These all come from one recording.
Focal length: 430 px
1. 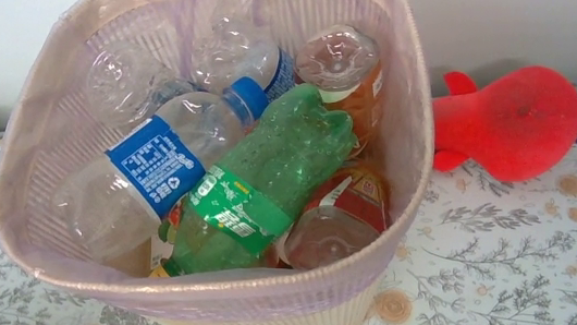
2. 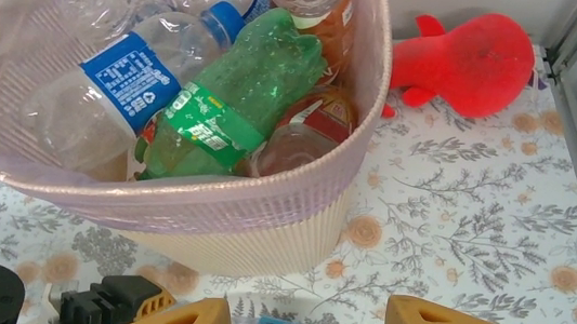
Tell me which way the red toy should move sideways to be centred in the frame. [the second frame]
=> left
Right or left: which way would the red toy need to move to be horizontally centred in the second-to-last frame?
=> left
